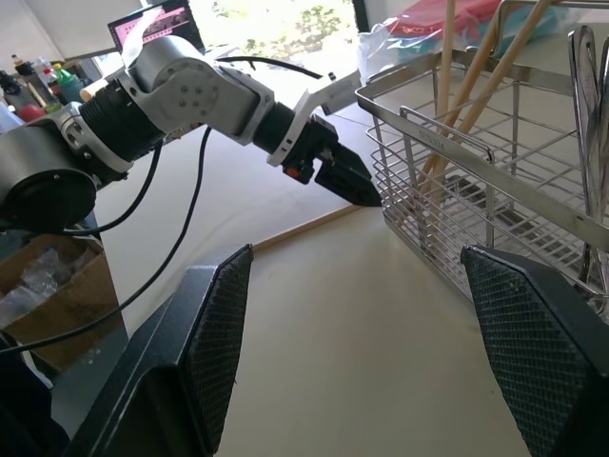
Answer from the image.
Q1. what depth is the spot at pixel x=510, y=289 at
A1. The camera is 7.8 cm from the spot at pixel x=510, y=289.

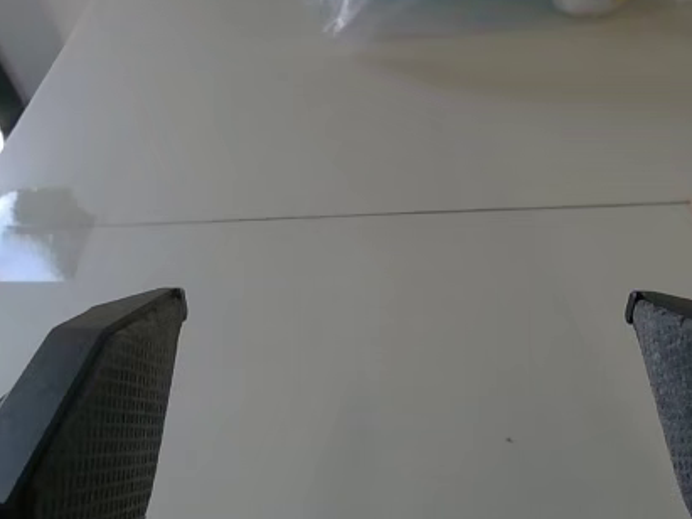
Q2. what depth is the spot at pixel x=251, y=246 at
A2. The camera is 30.3 cm from the spot at pixel x=251, y=246.

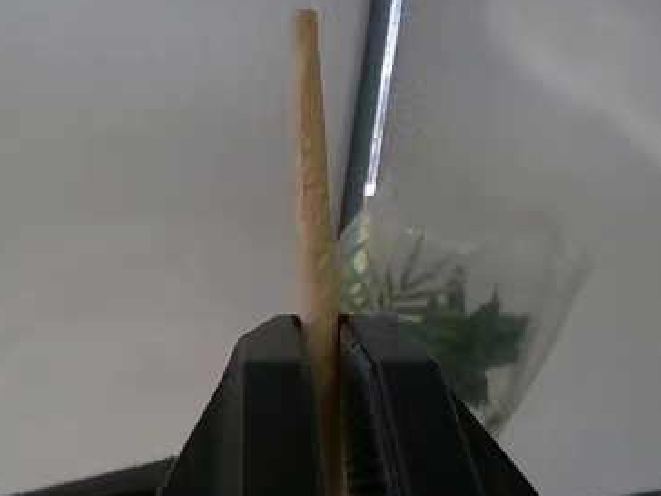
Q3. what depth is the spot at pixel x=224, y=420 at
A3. The camera is 6.9 cm from the spot at pixel x=224, y=420.

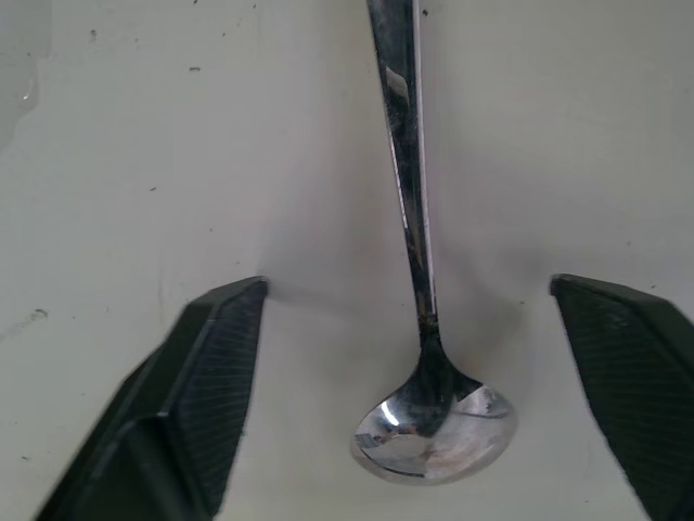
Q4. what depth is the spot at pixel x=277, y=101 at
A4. The camera is 9.1 cm from the spot at pixel x=277, y=101.

